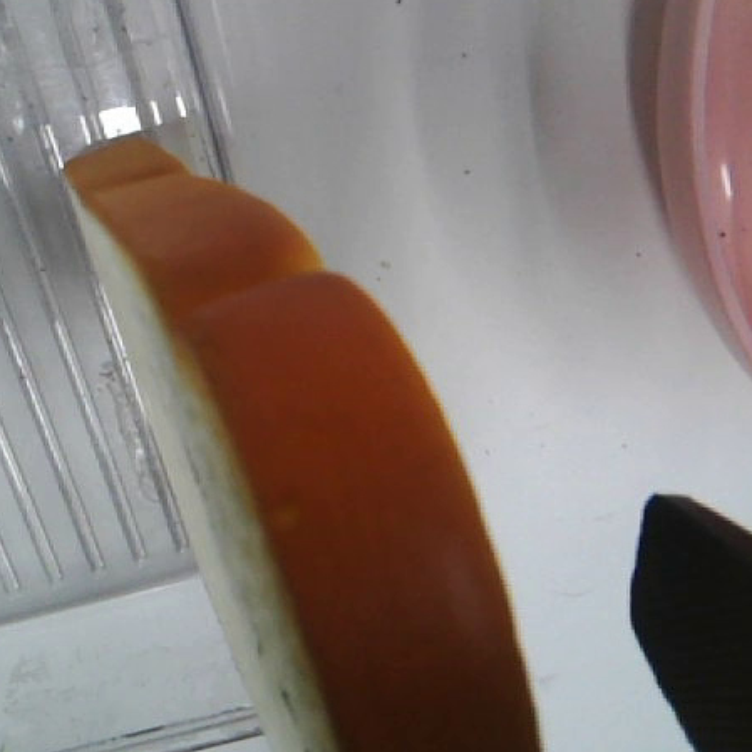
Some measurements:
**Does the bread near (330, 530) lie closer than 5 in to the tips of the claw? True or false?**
True

